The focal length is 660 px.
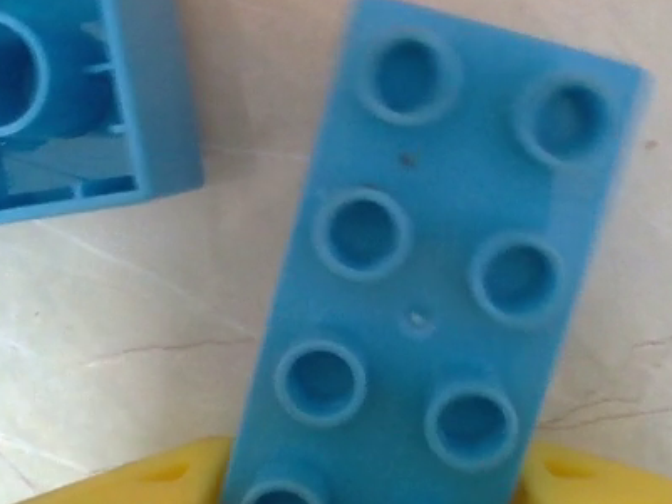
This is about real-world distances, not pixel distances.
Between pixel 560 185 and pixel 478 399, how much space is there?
0.076 feet

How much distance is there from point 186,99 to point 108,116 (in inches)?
0.40

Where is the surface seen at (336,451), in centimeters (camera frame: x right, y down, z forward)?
(0.0, 2.1, 7.0)

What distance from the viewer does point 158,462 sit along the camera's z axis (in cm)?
8.3

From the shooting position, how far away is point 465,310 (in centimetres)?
6.5

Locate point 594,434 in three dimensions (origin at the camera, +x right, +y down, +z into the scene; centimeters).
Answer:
(3.6, 2.5, 9.0)

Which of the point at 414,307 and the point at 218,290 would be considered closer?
the point at 414,307

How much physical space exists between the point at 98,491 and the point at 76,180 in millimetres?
42

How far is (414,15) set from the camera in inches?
2.35

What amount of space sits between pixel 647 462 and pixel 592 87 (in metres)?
0.058

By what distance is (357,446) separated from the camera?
2.76 inches

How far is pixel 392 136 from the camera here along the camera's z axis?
6.2 centimetres

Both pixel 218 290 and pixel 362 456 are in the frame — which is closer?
pixel 362 456

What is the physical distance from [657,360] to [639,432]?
0.034ft

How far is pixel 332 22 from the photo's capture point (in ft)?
0.280

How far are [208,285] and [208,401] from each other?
0.017 meters

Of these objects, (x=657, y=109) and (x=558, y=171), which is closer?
(x=558, y=171)

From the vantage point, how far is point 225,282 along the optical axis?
93 millimetres

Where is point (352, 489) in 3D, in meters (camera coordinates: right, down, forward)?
(0.002, 0.025, 0.071)

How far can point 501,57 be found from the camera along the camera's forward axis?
0.196ft

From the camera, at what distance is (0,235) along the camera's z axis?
0.096 meters
